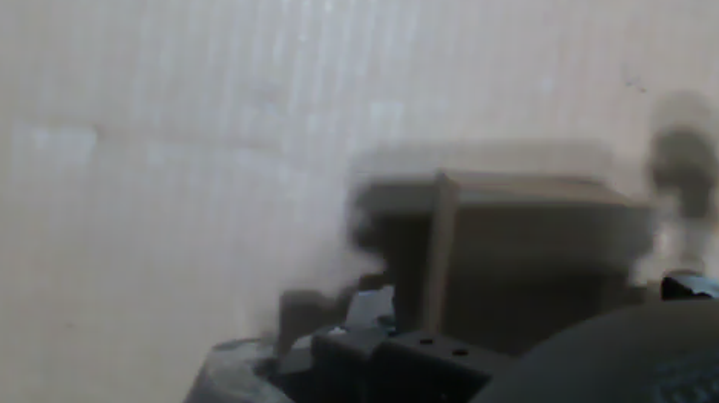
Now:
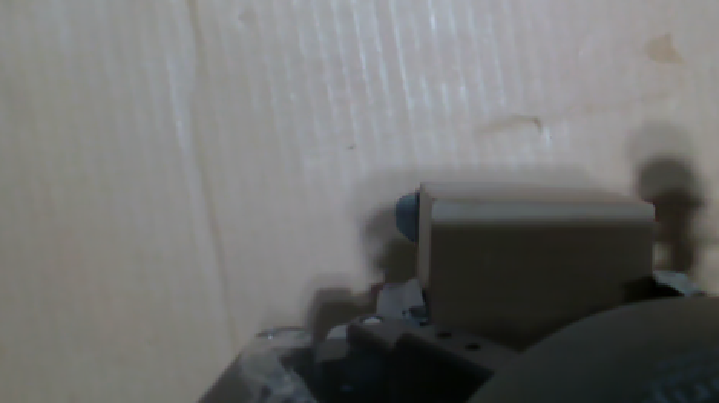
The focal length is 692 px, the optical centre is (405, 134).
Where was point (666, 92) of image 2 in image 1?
[249, 148]
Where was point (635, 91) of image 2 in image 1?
[213, 135]
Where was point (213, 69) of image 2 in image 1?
out of view
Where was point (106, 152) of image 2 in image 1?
out of view
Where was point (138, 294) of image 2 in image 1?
out of view
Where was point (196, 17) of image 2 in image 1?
out of view
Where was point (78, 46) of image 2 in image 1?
out of view
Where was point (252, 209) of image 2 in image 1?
out of view
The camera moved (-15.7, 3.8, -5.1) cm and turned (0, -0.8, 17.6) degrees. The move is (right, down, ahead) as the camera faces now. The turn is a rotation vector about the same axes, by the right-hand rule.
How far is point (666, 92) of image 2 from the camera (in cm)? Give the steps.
In image 1: (249, 148)
Lens distortion: small
With the camera's turn undone = (249, 148) rotated by (0, 0.8, -17.6) degrees = (270, 193)
Disparity in x = 270 − 666 = -396 px
Pixels from centre = 270 − 405 = -135 px
Depth = (focal length × move right − pixels from centre × move ahead) / disparity = (692 × (-15.7) − (-135) × (-5.1)) / (-396) = (-10864.4 − 688.5) / (-396) = -11552.9 / (-396) = 29.2 cm
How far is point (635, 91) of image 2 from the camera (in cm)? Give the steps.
In image 1: (213, 135)
Lens distortion: small
With the camera's turn undone = (213, 135) rotated by (0, 0.8, -17.6) degrees = (232, 191)
Disparity in x = 232 − 635 = -403 px
Pixels from centre = 232 − 405 = -173 px
Depth = (focal length × move right − pixels from centre × move ahead) / disparity = (692 × (-15.7) − (-173) × (-5.1)) / (-403) = (-10864.4 − 882.3) / (-403) = -11746.7 / (-403) = 29.1 cm
